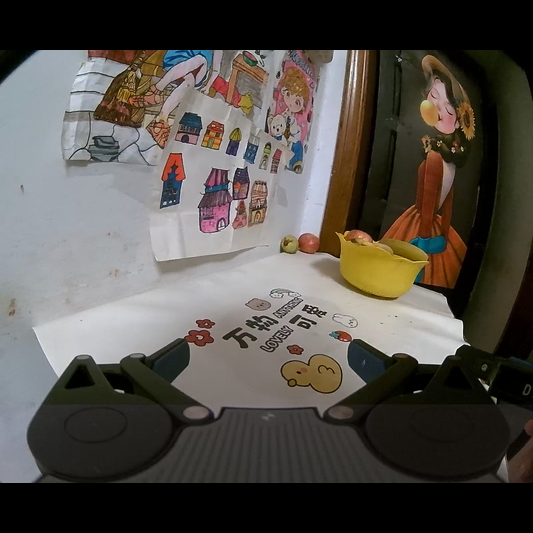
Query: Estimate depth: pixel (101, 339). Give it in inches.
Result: That's 8.1 inches.
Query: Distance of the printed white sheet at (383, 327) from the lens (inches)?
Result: It's about 14.0 inches away.
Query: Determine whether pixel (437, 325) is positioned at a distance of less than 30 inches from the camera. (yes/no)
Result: yes
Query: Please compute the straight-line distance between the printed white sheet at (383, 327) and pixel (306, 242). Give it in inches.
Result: Around 16.9 inches.
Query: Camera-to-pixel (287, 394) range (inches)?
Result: Roughly 7.8 inches from the viewpoint.
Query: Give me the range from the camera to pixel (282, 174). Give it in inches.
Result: 23.2 inches or so.
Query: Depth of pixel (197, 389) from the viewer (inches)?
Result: I'd estimate 7.3 inches.
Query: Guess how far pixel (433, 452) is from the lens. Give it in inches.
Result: Approximately 1.4 inches.
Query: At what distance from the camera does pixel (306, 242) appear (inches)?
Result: Approximately 29.0 inches.
